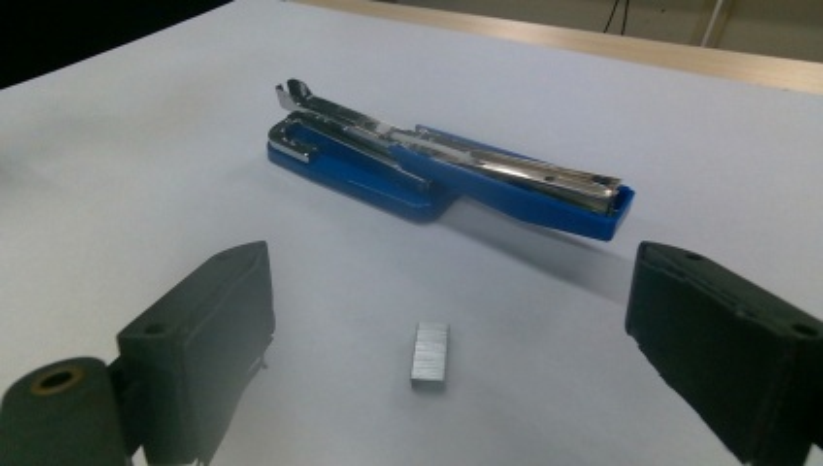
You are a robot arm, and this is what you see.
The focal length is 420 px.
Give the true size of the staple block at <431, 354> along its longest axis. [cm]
about 2.4 cm
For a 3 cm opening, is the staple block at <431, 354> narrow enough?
yes
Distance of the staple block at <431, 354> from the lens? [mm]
about 159 mm
